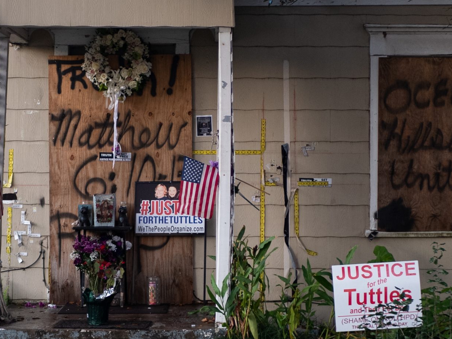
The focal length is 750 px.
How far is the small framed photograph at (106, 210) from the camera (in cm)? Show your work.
Endpoints: (104, 193), (104, 226)
Actual span: about 32.0 cm
Apparent span = 226 - 193 = 33 px
Distance from the camera = focal length * actual span / apparent span = 750 * 32.0 / 33 = 727.3 cm
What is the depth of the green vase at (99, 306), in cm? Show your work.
Endpoints: (90, 289), (90, 325)
Actual span: about 31.7 cm
Apparent span = 325 - 289 = 36 px
Distance from the camera = focal length * actual span / apparent span = 750 * 31.7 / 36 = 660.4 cm
